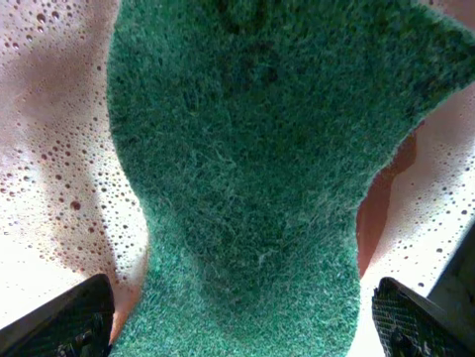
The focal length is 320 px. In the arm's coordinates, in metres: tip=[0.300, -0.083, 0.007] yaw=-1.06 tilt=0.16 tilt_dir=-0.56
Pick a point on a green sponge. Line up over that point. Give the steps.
Green sponge: at (242, 179)
Going straight down, the gripper lands at: (239, 293)
Error right in the picture ≈ 0.000 m
Error up in the picture ≈ 0.038 m
Picture right, in the arm's axes = (cos(yaw), sin(yaw)) = (cos(-1.06), sin(-1.06)) = (0.489, -0.872)
Picture up, in the arm's axes = (-sin(yaw), cos(yaw)) = (0.872, 0.489)
Move = error right · picture right + error up · picture up = 0.000 · (0.489, -0.872) + 0.038 · (0.872, 0.489) = (0.033, 0.019) m
New position = tip + move = (0.300, -0.083) + (0.033, 0.019) = (0.333, -0.064) m
Distance to move = √(0.033² + 0.019²) = 0.038 m
Lined up to begin with (within 0.02 m)? 0.038 ≥ 0.02, so no
